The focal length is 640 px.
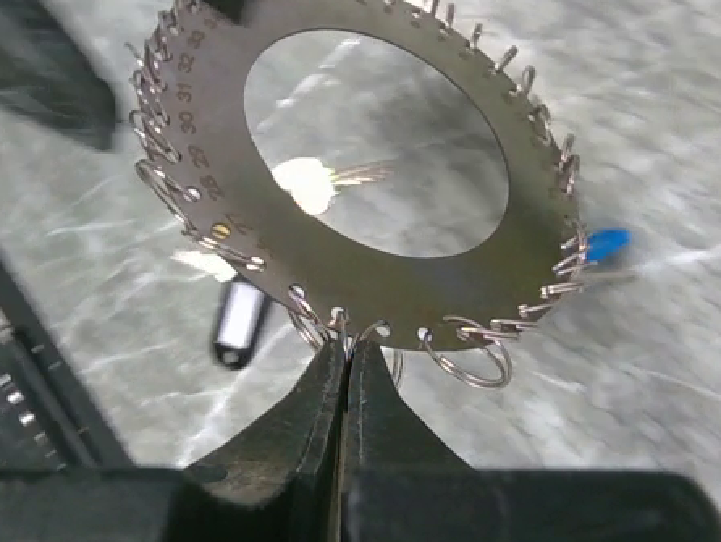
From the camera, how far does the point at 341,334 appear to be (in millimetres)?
152

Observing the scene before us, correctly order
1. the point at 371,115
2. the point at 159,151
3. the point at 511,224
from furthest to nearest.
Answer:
the point at 371,115, the point at 511,224, the point at 159,151

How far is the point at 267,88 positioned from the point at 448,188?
97 mm

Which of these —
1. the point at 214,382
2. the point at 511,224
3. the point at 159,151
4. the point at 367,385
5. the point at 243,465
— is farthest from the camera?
the point at 214,382

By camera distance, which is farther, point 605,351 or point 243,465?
point 605,351

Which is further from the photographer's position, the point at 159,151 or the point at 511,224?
the point at 511,224

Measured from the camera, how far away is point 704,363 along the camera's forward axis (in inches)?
9.44

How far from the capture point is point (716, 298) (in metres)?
0.238

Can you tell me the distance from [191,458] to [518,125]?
0.221 metres

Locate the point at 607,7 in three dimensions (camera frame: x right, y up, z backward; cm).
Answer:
(9.8, 10.5, -25.0)

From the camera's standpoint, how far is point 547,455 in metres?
0.257

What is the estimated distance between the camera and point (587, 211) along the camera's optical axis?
0.253 metres

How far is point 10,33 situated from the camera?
0.281 feet

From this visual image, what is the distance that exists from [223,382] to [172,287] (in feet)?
0.173

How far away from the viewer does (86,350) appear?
324 mm

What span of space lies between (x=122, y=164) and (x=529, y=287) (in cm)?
22.7

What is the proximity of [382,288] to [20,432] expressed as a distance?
0.887 feet

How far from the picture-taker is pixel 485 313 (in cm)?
16.0

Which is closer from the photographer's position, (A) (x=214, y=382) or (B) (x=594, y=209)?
(B) (x=594, y=209)

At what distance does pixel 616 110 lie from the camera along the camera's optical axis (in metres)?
0.249

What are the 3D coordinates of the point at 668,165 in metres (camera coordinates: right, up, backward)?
(0.120, 0.041, -0.244)

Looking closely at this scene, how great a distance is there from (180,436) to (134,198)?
11.8 centimetres

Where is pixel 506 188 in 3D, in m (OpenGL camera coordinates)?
(0.061, 0.034, -0.262)
